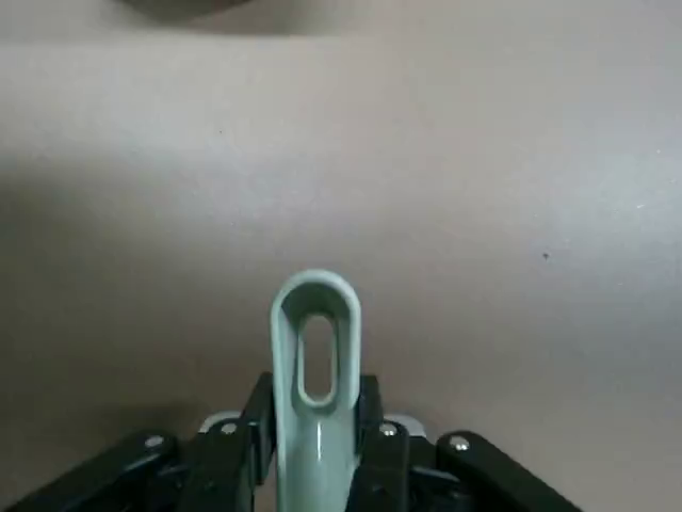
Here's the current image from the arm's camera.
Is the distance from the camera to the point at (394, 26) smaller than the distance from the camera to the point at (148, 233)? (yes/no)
No
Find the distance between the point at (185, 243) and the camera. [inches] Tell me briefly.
Estimated at 10.4 inches.
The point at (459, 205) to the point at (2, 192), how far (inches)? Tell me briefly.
I'd say 11.9 inches.
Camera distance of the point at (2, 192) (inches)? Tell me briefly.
Roughly 10.7 inches from the viewpoint.
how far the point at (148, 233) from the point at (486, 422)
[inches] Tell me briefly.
Straight line: 9.5 inches.
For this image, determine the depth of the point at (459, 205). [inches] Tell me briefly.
Close to 10.9 inches.
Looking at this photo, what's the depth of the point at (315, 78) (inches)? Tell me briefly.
It's 11.7 inches away.
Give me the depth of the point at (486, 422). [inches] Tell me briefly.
9.6 inches, roughly.
